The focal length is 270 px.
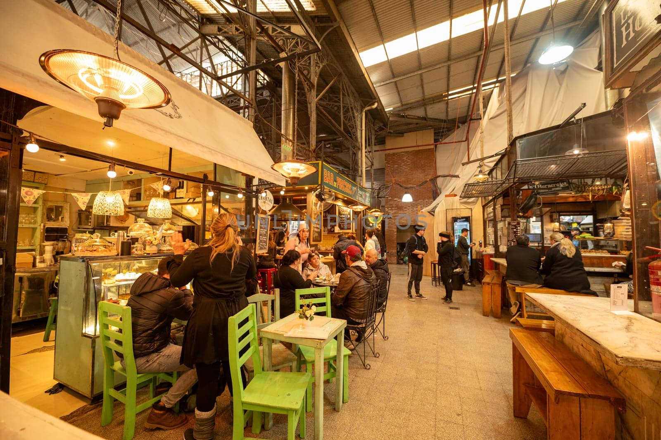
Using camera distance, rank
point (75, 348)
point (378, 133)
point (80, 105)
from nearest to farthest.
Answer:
1. point (80, 105)
2. point (75, 348)
3. point (378, 133)

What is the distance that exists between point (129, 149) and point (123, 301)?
328cm

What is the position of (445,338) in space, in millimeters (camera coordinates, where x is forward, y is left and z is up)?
(4348, -1885, -1936)

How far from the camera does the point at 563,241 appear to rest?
14.2 feet

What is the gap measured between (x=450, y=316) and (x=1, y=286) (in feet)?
20.9

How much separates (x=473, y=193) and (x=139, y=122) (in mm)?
7431

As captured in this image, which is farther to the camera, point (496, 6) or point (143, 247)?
point (496, 6)

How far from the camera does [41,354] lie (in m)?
3.68

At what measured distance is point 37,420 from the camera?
0.80 m

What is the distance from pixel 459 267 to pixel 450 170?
5.89 metres

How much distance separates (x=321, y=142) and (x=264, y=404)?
10.4 metres

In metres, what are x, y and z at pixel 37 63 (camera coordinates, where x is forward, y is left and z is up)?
(2.03, 2.23, 1.19)

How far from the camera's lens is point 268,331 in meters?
2.28

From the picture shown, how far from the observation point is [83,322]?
270 cm

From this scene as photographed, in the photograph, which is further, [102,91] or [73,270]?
[73,270]

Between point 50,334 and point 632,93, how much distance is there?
25.1 feet

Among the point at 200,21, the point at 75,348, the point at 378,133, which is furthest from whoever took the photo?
the point at 378,133

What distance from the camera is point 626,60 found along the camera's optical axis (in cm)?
173

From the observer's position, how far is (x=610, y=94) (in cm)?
571

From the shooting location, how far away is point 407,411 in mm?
2535

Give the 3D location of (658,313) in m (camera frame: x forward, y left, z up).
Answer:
(1.68, -2.07, -0.59)

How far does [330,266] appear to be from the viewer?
28.2 ft

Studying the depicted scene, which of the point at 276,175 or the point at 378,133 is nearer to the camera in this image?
the point at 276,175
